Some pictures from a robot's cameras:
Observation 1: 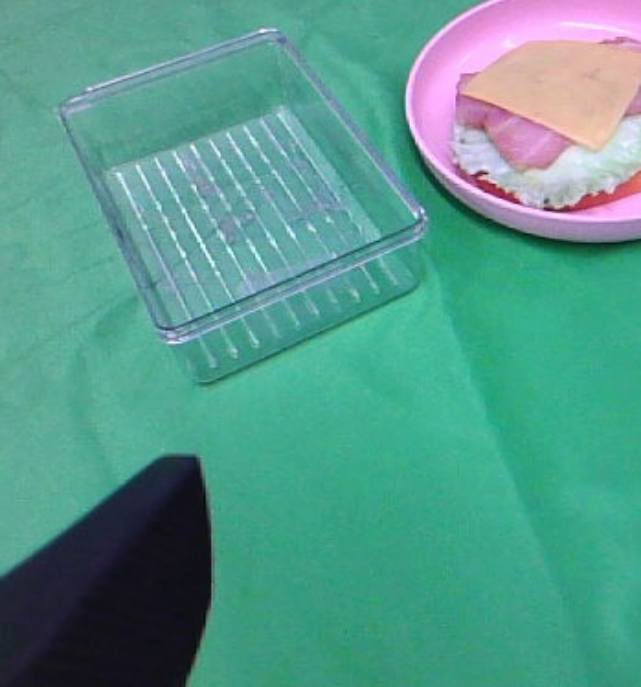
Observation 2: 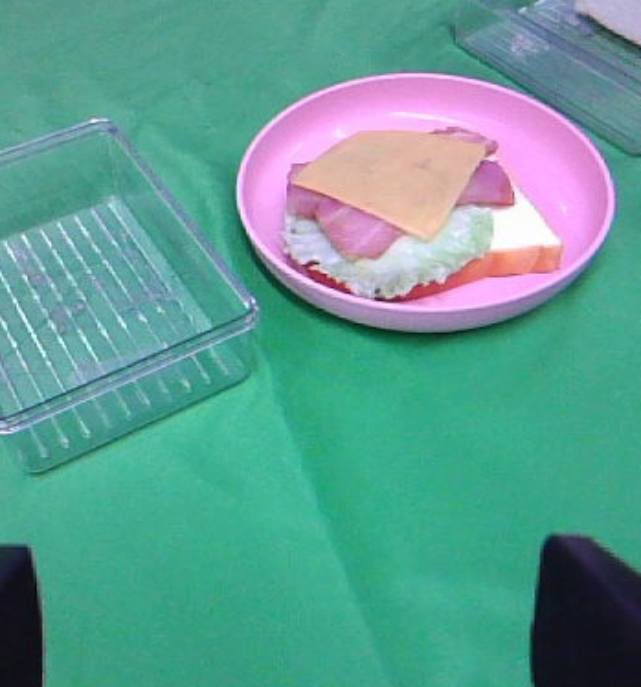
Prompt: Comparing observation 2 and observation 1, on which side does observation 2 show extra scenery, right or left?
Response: right

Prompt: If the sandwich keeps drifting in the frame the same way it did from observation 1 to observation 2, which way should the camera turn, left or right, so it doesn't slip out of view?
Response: left

